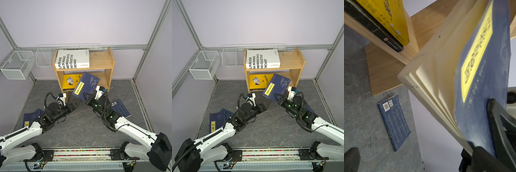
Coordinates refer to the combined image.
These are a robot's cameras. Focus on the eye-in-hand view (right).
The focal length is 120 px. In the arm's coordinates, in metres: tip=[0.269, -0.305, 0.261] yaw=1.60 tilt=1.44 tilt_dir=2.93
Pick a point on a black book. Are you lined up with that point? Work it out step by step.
Black book: at (370, 25)
Where the gripper would land, going straight down: (412, 155)
Gap right in the picture ~ -0.074 m
Gap up in the picture ~ 0.118 m
Picture right, in the arm's axes = (cos(yaw), sin(yaw)) = (cos(1.60), sin(1.60)) = (-0.029, 1.000)
Picture up, in the arm's axes = (-sin(yaw), cos(yaw)) = (-1.000, -0.029)
Move = gap right * picture right + gap up * picture up = -0.074 * (-0.029, 1.000) + 0.118 * (-1.000, -0.029) = (-0.116, -0.077) m
New position = tip + move = (0.269, -0.305) + (-0.116, -0.077) = (0.153, -0.382) m
Length of the move = sqrt((-0.116)**2 + (-0.077)**2) = 0.139 m
Lined up (within 0.02 m)? 0.139 >= 0.02, so no
